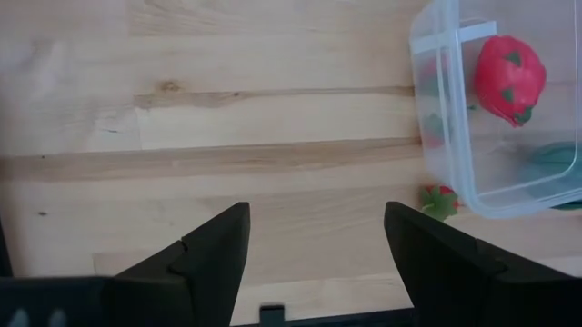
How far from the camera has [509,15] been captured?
266mm

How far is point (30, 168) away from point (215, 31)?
0.198 meters

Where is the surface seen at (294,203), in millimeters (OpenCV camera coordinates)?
(1, 35, 279)

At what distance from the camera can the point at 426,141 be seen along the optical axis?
0.281 m

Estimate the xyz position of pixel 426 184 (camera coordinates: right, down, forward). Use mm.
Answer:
(131, 18, 289)

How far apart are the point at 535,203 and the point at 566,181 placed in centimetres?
5.2

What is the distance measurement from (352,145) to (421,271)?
0.655ft

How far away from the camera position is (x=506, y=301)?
54 mm

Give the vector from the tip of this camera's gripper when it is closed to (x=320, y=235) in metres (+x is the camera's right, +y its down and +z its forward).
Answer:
(0.016, 0.049, 0.178)

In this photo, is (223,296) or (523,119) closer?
(223,296)

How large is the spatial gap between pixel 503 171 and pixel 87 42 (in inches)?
15.65

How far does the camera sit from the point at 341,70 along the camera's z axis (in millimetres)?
260

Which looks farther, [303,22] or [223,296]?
[303,22]

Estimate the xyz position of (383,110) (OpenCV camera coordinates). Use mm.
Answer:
(83, -52, 271)

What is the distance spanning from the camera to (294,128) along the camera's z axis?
0.873ft

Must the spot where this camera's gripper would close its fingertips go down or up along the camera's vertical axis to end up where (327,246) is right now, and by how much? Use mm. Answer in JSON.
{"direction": "down", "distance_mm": 60}

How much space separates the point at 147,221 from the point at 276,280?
13.5 centimetres

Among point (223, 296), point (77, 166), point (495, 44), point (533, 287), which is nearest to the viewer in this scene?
point (533, 287)

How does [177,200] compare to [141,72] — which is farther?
[177,200]

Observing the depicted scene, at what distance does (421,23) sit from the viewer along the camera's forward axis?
0.259 meters

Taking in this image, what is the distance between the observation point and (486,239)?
1.009ft

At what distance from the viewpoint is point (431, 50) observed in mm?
261

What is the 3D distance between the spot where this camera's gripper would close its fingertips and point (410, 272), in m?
0.035

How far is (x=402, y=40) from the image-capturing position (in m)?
0.261

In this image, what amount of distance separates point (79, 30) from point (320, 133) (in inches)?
8.47

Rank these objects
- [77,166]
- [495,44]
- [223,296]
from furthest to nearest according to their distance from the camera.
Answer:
1. [77,166]
2. [495,44]
3. [223,296]

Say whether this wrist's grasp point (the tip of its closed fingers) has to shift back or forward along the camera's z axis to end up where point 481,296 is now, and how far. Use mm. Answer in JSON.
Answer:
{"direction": "back", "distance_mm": 50}
